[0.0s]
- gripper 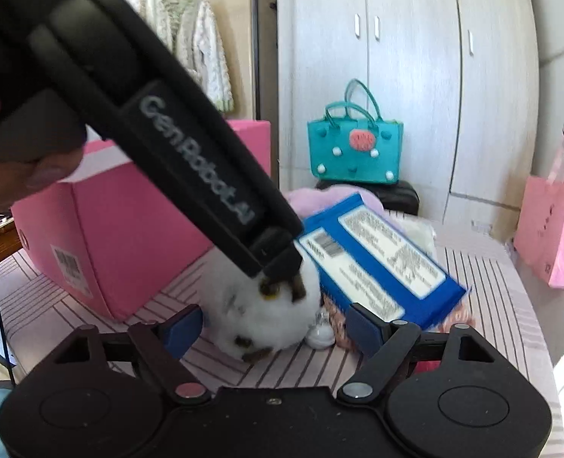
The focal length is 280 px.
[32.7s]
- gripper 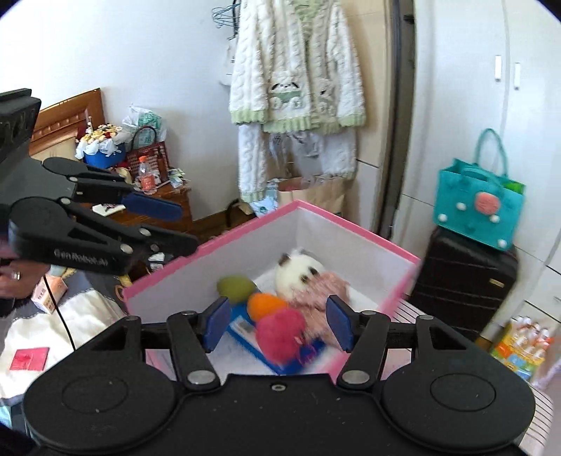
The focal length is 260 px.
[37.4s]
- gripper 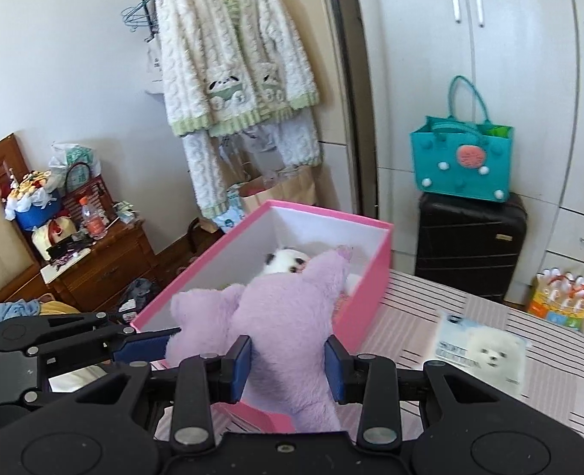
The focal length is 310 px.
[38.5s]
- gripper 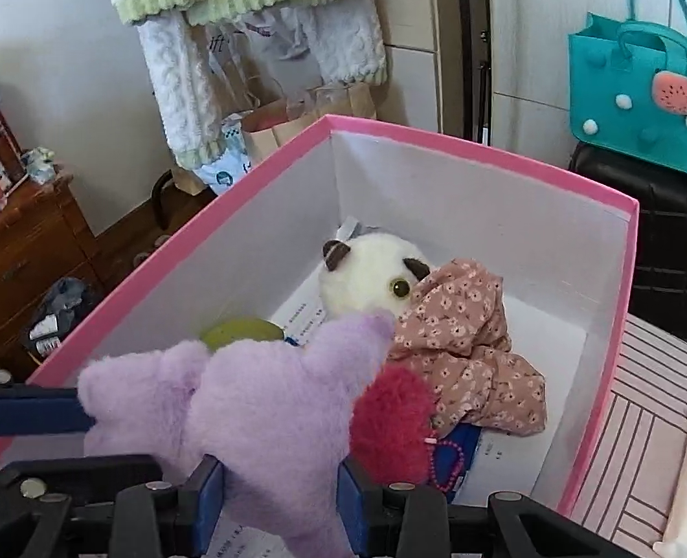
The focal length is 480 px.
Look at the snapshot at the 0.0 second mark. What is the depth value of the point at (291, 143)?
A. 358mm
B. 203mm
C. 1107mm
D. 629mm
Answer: C.
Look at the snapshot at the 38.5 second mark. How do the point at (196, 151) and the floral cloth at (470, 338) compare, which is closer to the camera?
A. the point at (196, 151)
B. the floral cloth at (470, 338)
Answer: B.
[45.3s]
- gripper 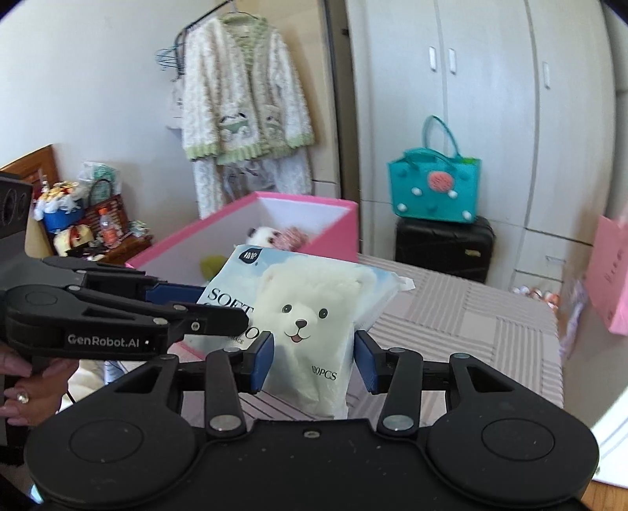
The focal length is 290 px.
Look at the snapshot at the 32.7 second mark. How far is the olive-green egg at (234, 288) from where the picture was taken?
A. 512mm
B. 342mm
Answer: B.
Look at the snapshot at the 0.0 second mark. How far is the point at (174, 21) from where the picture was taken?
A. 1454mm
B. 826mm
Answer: B.
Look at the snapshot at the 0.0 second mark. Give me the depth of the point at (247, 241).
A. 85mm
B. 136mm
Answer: A.
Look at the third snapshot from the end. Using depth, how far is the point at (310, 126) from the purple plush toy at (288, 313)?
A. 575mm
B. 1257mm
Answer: B.
